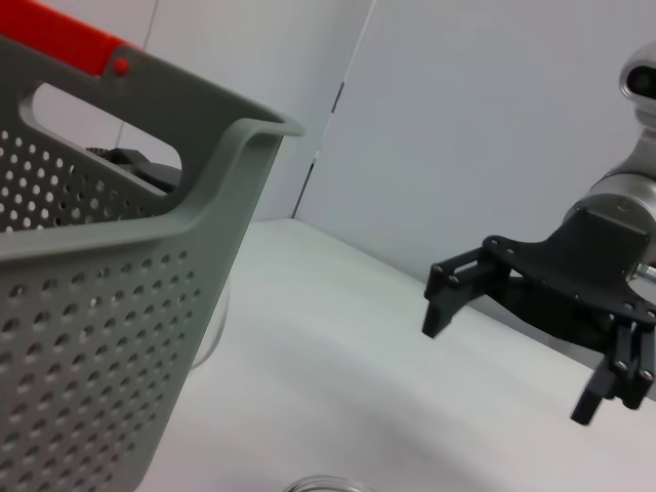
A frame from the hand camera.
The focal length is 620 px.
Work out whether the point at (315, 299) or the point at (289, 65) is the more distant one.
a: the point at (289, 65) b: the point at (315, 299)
a
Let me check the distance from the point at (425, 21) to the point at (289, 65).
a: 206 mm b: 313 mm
a
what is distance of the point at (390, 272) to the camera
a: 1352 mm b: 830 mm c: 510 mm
b
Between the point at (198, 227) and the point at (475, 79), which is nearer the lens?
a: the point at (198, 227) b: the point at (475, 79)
a
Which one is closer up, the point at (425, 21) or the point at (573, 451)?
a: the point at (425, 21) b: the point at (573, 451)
b
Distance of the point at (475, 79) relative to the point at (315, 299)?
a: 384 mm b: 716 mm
a
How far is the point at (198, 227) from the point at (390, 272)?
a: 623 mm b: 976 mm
a
